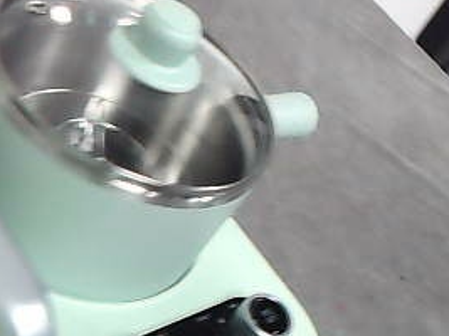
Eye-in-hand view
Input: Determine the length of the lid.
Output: About 15 cm
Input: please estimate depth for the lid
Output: About 39 cm
